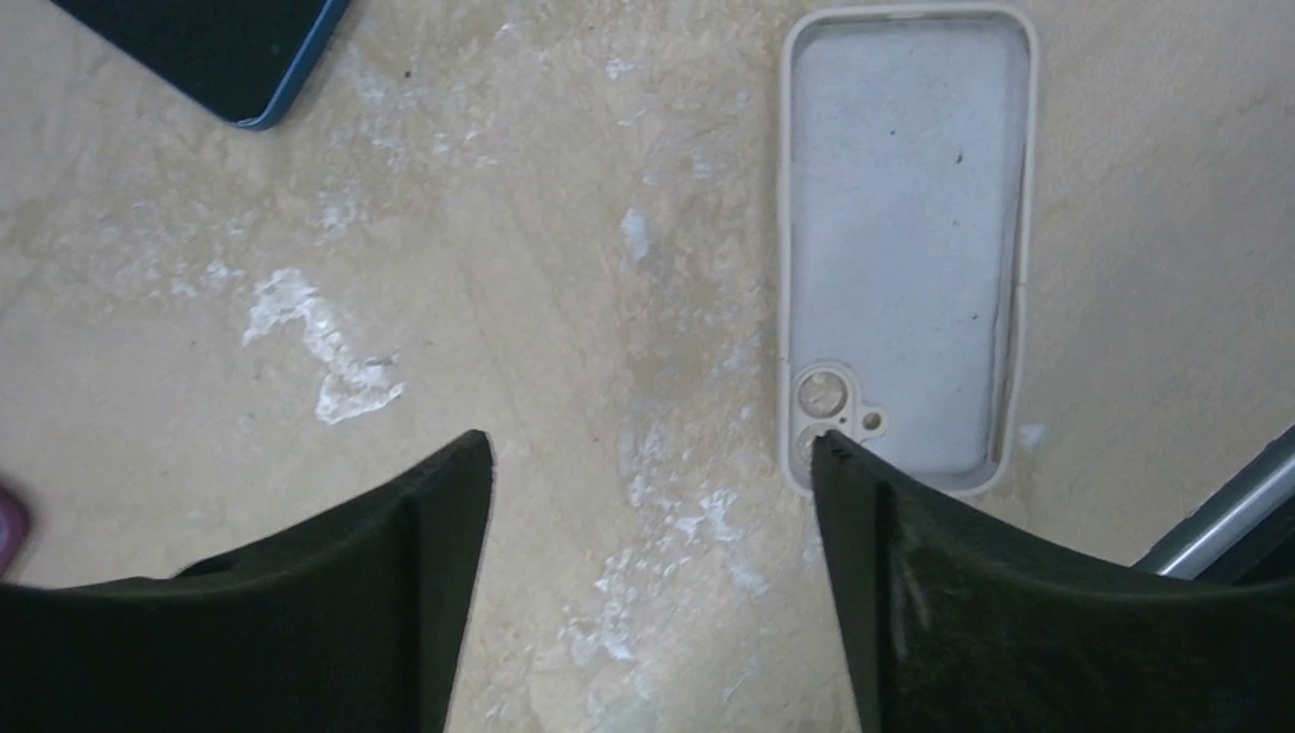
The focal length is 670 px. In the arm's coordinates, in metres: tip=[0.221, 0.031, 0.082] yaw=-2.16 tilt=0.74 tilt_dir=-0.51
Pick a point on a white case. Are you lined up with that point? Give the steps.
White case: at (910, 77)
Spot straight below the gripper: (671, 386)
Gap right in the picture ~ 0.074 m
Gap up in the picture ~ 0.099 m
Picture right, in the arm's axes = (cos(yaw), sin(yaw)) = (cos(-2.16), sin(-2.16)) = (-0.556, -0.831)
Picture up, in the arm's axes = (-sin(yaw), cos(yaw)) = (0.831, -0.556)
Move = gap right * picture right + gap up * picture up = 0.074 * (-0.556, -0.831) + 0.099 * (0.831, -0.556) = (0.041, -0.117) m
Target = tip + move = (0.221, 0.031) + (0.041, -0.117) = (0.262, -0.086) m
Length of the move = sqrt(0.041**2 + (-0.117)**2) = 0.124 m
Lined up (within 0.02 m)? 0.124 >= 0.02, so no
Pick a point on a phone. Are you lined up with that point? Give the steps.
Phone: at (235, 49)
Spot straight below the gripper: (671, 386)
Gap right in the picture ~ -0.135 m
Gap up in the picture ~ 0.107 m
Picture right, in the arm's axes = (cos(yaw), sin(yaw)) = (cos(-2.16), sin(-2.16)) = (-0.556, -0.831)
Picture up, in the arm's axes = (-sin(yaw), cos(yaw)) = (0.831, -0.556)
Move = gap right * picture right + gap up * picture up = -0.135 * (-0.556, -0.831) + 0.107 * (0.831, -0.556) = (0.164, 0.053) m
Target = tip + move = (0.221, 0.031) + (0.164, 0.053) = (0.385, 0.084) m
Length of the move = sqrt(0.164**2 + 0.053**2) = 0.172 m
Lined up (within 0.02 m)? 0.172 >= 0.02, so no
